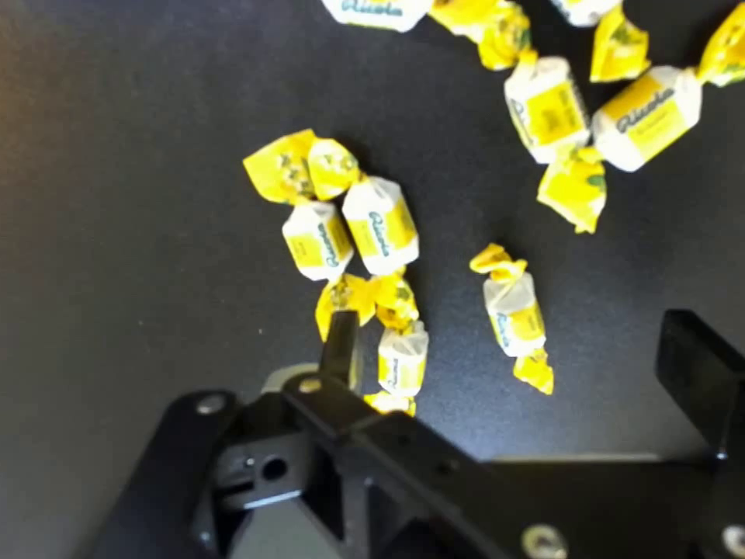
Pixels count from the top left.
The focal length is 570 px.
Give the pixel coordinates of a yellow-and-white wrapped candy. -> 515,317
